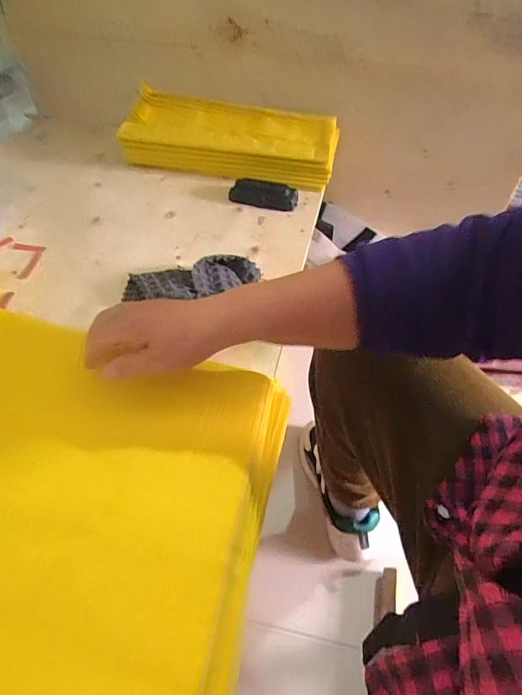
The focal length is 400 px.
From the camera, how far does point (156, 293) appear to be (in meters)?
0.487

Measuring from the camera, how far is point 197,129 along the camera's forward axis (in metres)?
0.720

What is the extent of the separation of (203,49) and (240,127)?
0.190m

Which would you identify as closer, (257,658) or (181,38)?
(257,658)

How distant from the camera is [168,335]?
31.4 centimetres

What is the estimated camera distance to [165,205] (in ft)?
2.159

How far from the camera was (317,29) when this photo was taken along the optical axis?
66.6 cm

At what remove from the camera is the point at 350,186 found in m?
0.841

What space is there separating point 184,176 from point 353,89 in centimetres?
33.6

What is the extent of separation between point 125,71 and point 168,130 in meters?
0.261

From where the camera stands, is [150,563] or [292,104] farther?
[292,104]

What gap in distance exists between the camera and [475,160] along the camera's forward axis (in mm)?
822

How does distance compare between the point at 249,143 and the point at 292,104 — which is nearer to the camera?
the point at 249,143

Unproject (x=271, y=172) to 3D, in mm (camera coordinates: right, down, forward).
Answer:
(18, -303, 700)

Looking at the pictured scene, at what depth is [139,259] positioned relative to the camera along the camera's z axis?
1.881 ft

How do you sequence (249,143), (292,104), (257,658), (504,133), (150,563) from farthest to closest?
(292,104), (504,133), (249,143), (257,658), (150,563)

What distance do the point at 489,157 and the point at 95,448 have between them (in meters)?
0.900

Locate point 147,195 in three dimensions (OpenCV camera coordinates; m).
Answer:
(-0.190, -0.255, 0.680)

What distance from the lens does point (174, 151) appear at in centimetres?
70.4

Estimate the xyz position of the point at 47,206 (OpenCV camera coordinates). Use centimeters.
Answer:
(-33.7, -22.3, 63.9)

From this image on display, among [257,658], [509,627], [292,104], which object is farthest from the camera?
[292,104]

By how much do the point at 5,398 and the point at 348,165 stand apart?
2.376 ft

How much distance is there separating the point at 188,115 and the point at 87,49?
331 millimetres
